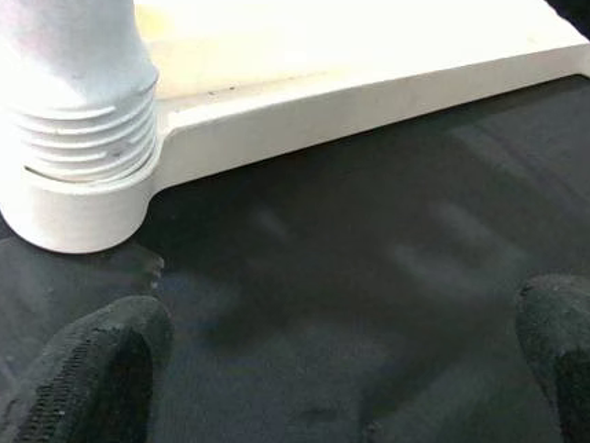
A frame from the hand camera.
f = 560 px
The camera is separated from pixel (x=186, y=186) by 226 mm.
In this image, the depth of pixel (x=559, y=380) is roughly 82 mm.
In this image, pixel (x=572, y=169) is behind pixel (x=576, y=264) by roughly 66 mm.
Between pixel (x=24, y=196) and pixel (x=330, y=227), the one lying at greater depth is pixel (x=330, y=227).
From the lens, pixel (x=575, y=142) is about 386 mm away.
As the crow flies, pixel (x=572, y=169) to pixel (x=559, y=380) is 316 mm.
